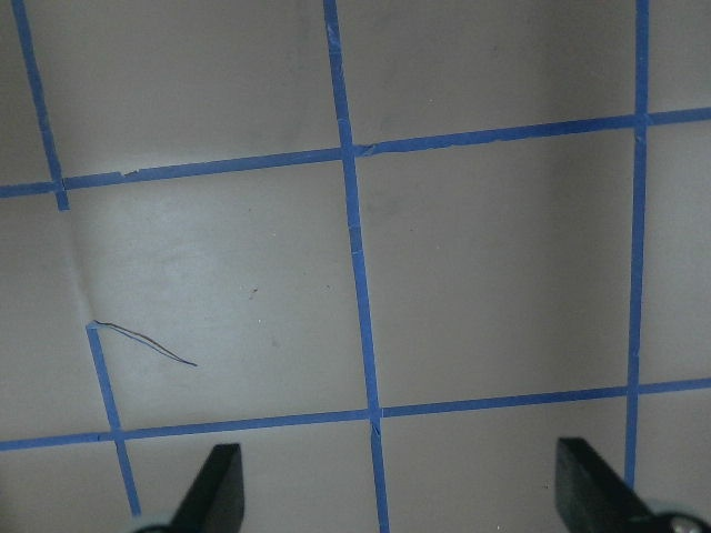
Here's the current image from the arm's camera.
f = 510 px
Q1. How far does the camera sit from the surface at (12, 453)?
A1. Approximately 49.6 centimeters.

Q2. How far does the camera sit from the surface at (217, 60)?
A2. Approximately 40.7 centimeters.

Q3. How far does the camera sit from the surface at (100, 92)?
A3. Approximately 41.4 centimeters.

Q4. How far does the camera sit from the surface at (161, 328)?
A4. Approximately 46.3 centimeters.

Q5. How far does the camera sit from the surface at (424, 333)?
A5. Approximately 46.2 centimeters.

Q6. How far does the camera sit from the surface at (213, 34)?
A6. Approximately 40.3 centimeters.

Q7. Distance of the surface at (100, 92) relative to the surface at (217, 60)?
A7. Best guess: 9.9 centimeters.

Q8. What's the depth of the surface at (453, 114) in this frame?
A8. 41.6 centimeters, roughly.

